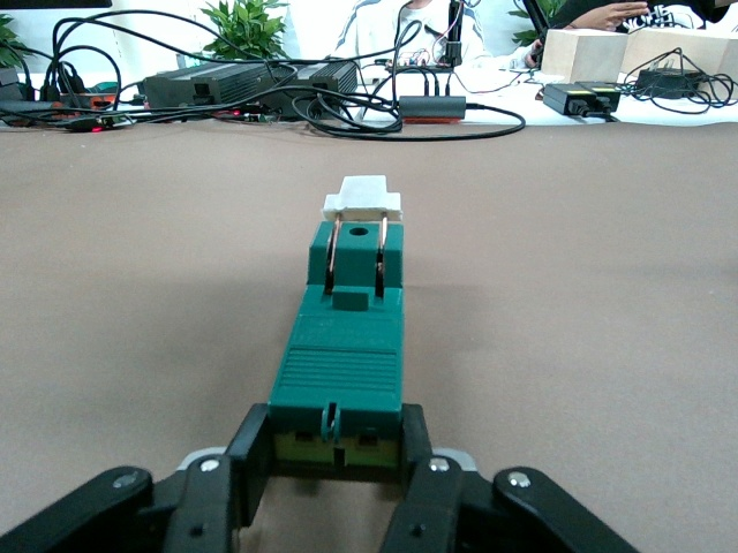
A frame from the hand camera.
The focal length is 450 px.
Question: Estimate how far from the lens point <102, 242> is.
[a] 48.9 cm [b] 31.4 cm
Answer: [b]

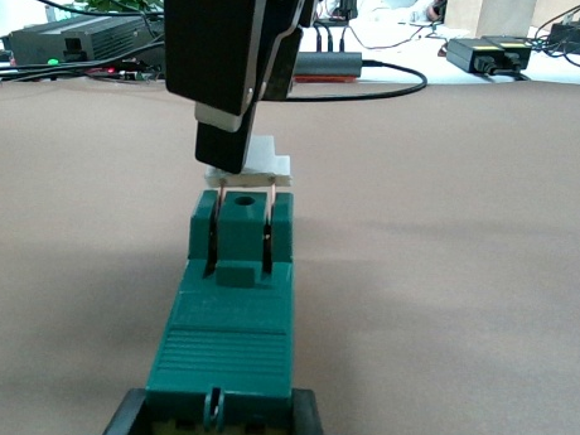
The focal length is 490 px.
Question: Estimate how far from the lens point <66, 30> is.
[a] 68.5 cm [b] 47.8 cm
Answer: [a]

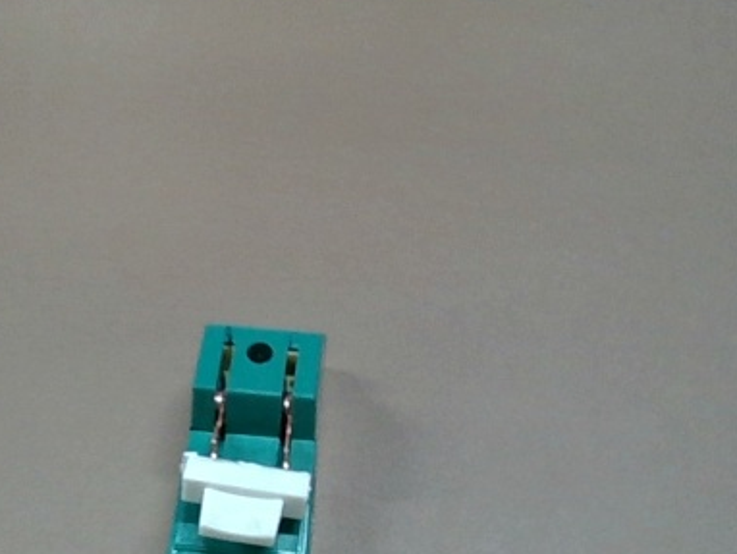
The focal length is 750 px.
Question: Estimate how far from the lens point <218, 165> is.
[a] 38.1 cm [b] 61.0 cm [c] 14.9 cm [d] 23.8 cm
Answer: [a]

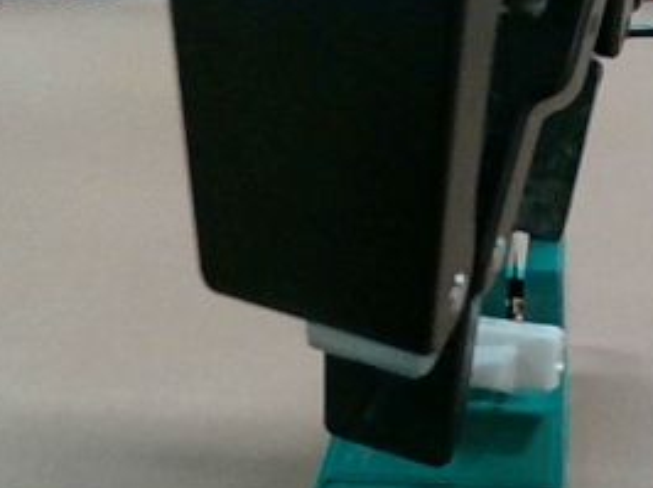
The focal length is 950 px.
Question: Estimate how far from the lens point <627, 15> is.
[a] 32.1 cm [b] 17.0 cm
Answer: [b]

